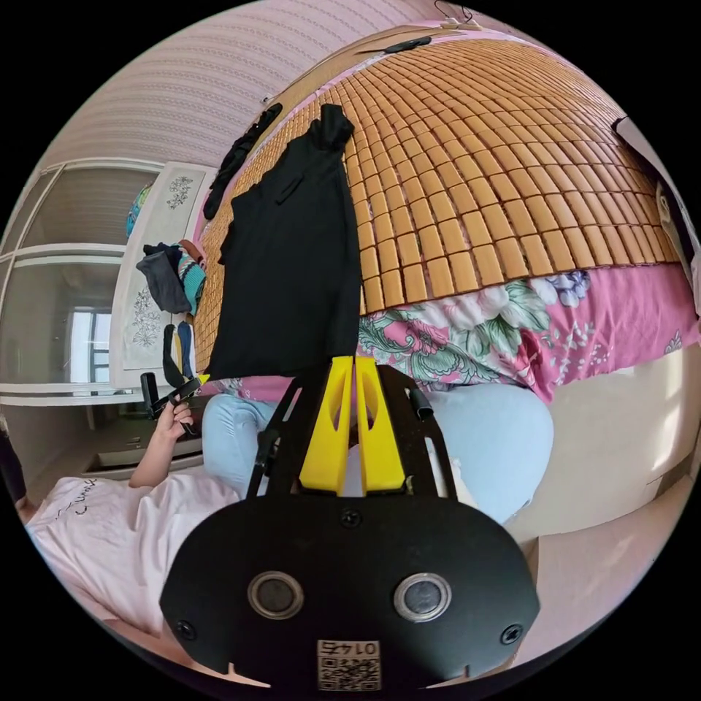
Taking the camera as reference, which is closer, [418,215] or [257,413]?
[418,215]

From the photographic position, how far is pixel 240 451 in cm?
43.9

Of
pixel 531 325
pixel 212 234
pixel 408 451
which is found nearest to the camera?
pixel 408 451

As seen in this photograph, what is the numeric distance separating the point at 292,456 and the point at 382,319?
0.180 metres

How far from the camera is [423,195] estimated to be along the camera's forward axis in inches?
7.13

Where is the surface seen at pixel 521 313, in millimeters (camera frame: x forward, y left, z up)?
(137, -145, 36)

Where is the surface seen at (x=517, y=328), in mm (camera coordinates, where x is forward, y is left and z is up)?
(140, -141, 23)

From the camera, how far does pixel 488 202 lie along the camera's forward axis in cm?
14.1

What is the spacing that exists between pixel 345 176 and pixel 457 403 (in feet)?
1.089

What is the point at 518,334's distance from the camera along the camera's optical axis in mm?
140

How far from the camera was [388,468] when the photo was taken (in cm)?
6.1

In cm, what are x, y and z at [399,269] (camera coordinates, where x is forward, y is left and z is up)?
(20.5, -5.1, 9.2)

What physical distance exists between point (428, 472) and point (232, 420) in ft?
1.984

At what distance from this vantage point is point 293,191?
0.289m

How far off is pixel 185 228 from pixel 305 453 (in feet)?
5.937

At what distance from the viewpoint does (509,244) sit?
136mm

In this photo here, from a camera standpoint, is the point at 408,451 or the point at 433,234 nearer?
the point at 408,451

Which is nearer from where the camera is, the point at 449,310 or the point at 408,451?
the point at 408,451

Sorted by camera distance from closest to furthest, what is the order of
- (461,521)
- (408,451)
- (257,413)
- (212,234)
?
(461,521) < (408,451) < (257,413) < (212,234)

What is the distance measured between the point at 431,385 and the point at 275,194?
16.80 inches

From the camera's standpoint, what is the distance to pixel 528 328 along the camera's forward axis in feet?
0.441

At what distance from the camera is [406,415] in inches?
3.11

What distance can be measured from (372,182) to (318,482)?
1.067ft
